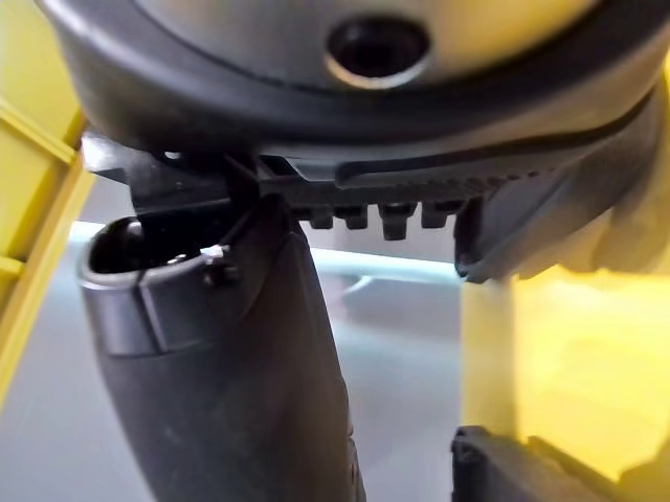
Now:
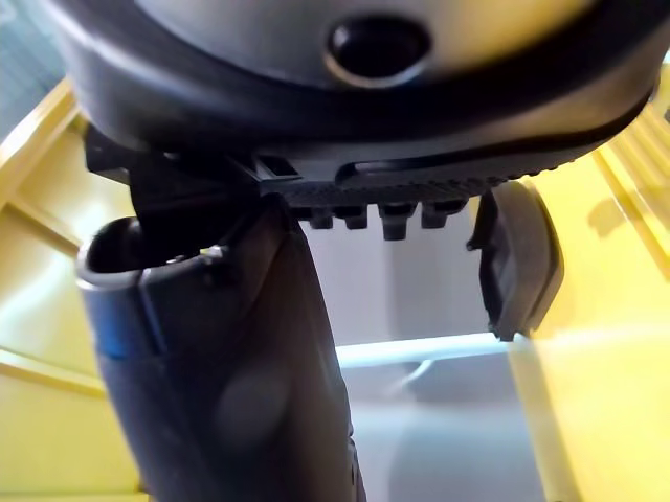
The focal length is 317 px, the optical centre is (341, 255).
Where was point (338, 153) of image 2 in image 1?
on the gripper
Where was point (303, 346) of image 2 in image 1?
on the gripper
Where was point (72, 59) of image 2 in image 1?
moved
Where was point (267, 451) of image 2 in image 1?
on the gripper
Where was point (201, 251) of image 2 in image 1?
on the gripper
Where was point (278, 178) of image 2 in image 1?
on the gripper
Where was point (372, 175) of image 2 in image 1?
on the gripper
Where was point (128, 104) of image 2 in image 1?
on the gripper
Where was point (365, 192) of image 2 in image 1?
on the gripper
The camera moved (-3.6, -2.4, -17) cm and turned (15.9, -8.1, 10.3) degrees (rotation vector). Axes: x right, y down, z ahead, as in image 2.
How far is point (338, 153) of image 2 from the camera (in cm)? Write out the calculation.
In image 1: it moves with the camera, so can't triangulate
Depth by eye ≈ 6.0 cm
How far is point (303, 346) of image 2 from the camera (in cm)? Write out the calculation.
In image 1: it moves with the camera, so can't triangulate
Depth by eye ≈ 7.1 cm
